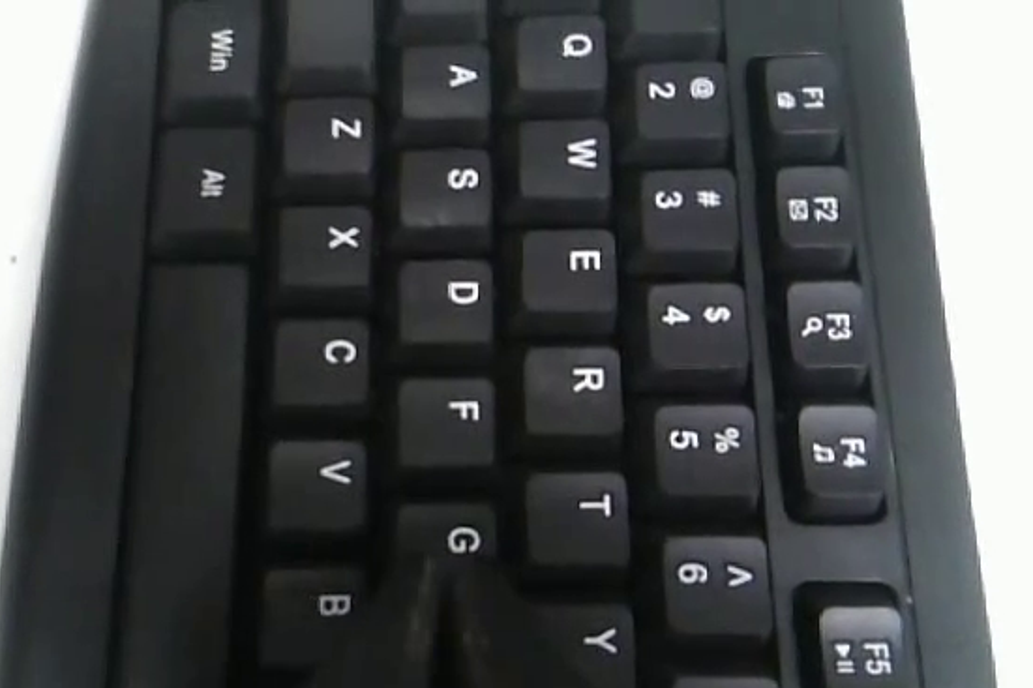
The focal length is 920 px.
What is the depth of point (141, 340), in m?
0.15
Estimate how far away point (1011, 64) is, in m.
0.17
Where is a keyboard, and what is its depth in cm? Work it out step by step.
Position in the image: (542, 289)
Edges: (21, 449), (960, 449)
Size in pixels = 960 − 21 = 939 px
Real size ≈ 14.4 cm
Depth = focal length × real size / size in pixels = 920 × 14.4 / 939 = 14.1 cm
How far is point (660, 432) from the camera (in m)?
0.14
